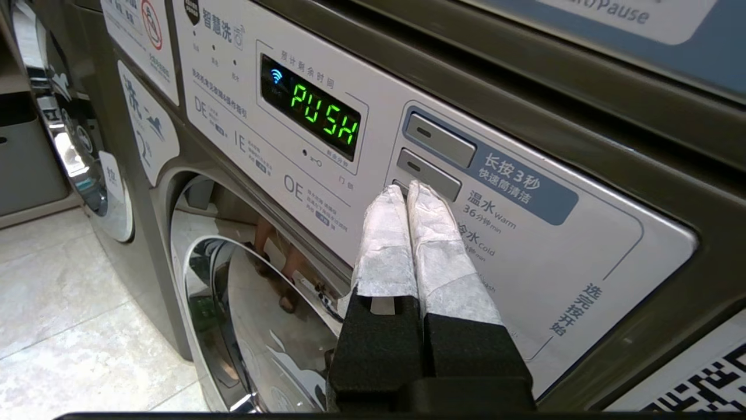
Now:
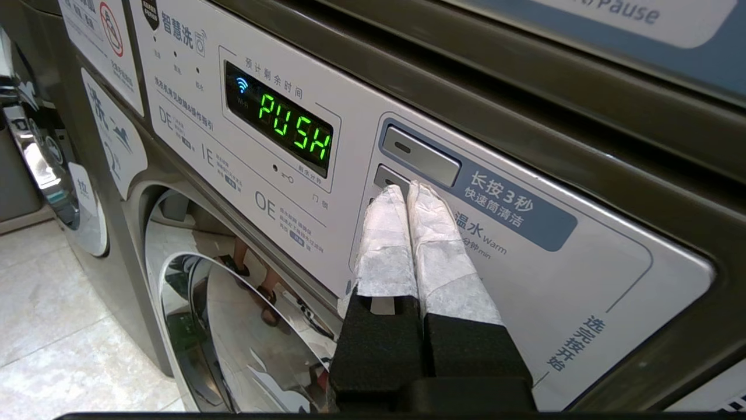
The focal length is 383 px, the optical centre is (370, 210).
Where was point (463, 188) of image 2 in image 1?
[478, 169]
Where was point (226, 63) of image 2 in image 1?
[262, 56]
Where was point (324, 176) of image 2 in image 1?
[350, 159]
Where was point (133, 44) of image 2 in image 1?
[173, 38]
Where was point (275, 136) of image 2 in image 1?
[306, 123]
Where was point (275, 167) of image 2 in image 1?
[305, 151]
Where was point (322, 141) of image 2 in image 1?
[349, 127]
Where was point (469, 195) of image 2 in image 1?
[483, 175]
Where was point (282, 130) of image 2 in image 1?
[312, 118]
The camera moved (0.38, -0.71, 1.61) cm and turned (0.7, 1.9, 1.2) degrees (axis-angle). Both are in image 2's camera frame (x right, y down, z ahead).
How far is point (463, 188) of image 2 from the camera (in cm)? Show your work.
Same point in image 1: (478, 169)
Lens distortion: small
Without the rotation = (478, 169) rotated by (-0.7, -1.9, -1.2) degrees = (463, 172)
Shift in y = 172 − 188 = -16 px
Pixels from centre = 172 − 210 = -38 px
Depth = (focal length × move down − pixels from centre × move ahead) ÷ shift = (383 × (-0.71) − (-38) × 1.61) ÷ (-16) = (-271.93 − (-61.18)) ÷ (-16) = -210.75 ÷ (-16) = 13.2 cm
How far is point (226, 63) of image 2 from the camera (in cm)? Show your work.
Same point in image 1: (262, 56)
Lens distortion: small
Without the rotation = (262, 56) rotated by (-0.7, -1.9, -1.2) degrees = (246, 62)
Shift in x = 246 − 226 = 20 px
Pixels from centre = 246 − 370 = -124 px
Depth = (focal length × move right − pixels from centre × move ahead) ÷ shift = (383 × 0.38 − (-124) × 1.61) ÷ 20 = (145.54 − (-199.64)) ÷ 20 = 345.18 ÷ 20 = 17.3 cm
